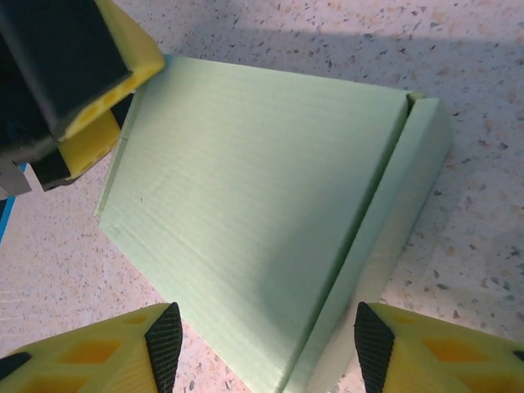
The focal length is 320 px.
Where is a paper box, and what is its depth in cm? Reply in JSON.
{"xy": [264, 194], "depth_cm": 11.2}
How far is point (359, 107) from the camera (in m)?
0.094
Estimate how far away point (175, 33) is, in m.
0.241
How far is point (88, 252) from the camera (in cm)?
27.1
